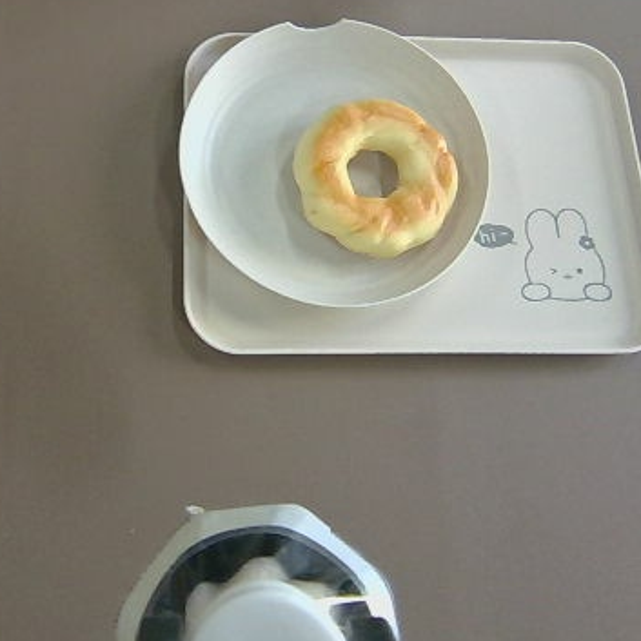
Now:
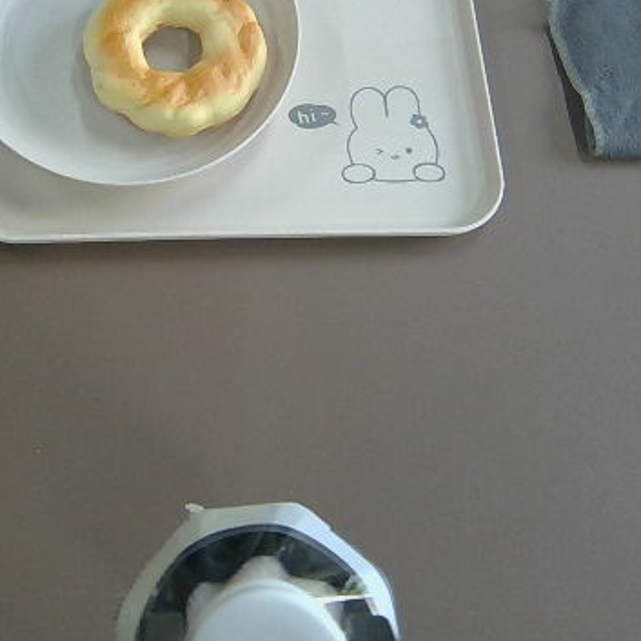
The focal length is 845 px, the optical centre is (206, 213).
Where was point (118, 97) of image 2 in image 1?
[332, 222]
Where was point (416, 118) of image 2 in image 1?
[584, 240]
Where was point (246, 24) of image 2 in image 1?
[441, 154]
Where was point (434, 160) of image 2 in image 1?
[602, 280]
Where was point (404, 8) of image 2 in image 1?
[569, 133]
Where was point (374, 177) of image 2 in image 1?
[550, 295]
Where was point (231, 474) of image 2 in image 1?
[438, 571]
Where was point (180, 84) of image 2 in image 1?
[387, 211]
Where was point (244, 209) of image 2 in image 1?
[437, 324]
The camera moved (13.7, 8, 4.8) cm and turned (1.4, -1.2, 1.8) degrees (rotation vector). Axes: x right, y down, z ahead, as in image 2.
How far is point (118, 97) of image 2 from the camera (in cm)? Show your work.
In image 1: (332, 222)
Lens distortion: small
Corrected for the turn = (332, 222) rotated by (-1.4, 1.2, -1.8) degrees = (351, 238)
Disparity in x = 351 - 118 = 233 px
Pixels from centre = 351 - 206 = 145 px
Depth = (focal length · move right - pixels from centre · move ahead) / disparity = (845 · 13.7 - 145 · 4.8) / 233 = (11576.5 - 696) / 233 = 10880.5 / 233 = 46.7 cm
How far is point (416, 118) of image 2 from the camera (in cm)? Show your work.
In image 1: (584, 240)
Lens distortion: small
Corrected for the turn = (584, 240) rotated by (-1.4, 1.2, -1.8) degrees = (607, 249)
Disparity in x = 607 - 416 = 191 px
Pixels from centre = 607 - 206 = 401 px
Depth = (focal length · move right - pixels from centre · move ahead) / disparity = (845 · 13.7 - 401 · 4.8) / 191 = (11576.5 - 1924.8) / 191 = 9651.7 / 191 = 50.5 cm
